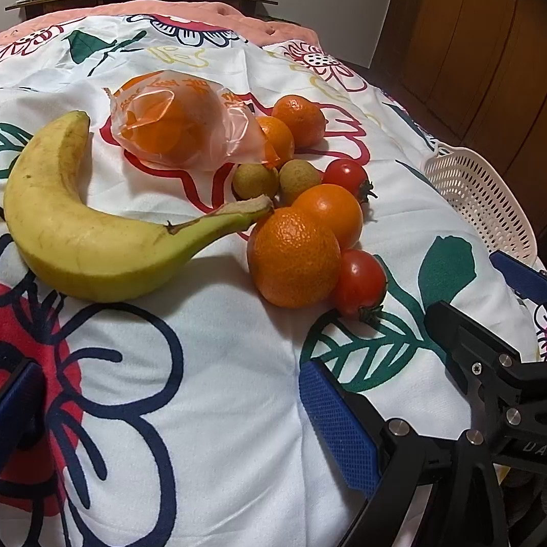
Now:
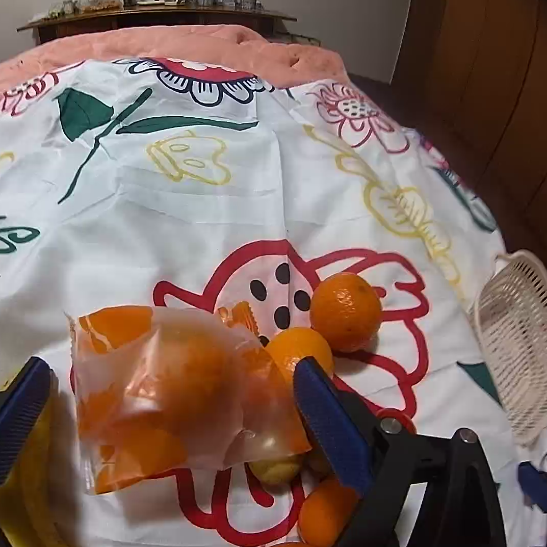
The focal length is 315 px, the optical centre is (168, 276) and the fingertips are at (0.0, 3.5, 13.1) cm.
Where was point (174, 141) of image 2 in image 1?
[167, 47]
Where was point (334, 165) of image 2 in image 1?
[288, 68]
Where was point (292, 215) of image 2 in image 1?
[255, 84]
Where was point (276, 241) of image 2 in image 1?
[243, 94]
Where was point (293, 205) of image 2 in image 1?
[256, 80]
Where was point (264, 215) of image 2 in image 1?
[234, 82]
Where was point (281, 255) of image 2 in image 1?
[247, 100]
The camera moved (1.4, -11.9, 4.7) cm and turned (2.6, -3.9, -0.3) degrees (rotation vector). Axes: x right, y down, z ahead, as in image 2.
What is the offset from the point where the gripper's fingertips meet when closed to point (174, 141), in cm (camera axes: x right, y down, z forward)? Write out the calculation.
Match in image 1: (167, 47)
Lens distortion: too large to triangulate
Depth ≈ 22.0 cm
Right of the camera ≈ 0.4 cm
Down from the camera ≈ -10.0 cm
From the fingertips = (right, down, depth) - fingertips = (0.4, -10.0, 22.0) - (0.0, 3.5, 13.1) = (0.4, -13.5, 8.9) cm
Between the fingers? no
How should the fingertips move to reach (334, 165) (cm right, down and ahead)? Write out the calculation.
Match in image 1: (288, 68)
Lens distortion: too large to triangulate
Depth ≈ 21.4 cm
Right of the camera ≈ 13.1 cm
Down from the camera ≈ -8.7 cm
From the fingertips = (right, down, depth) - fingertips = (13.1, -8.7, 21.4) - (0.0, 3.5, 13.1) = (13.1, -12.2, 8.3) cm
Between the fingers? no
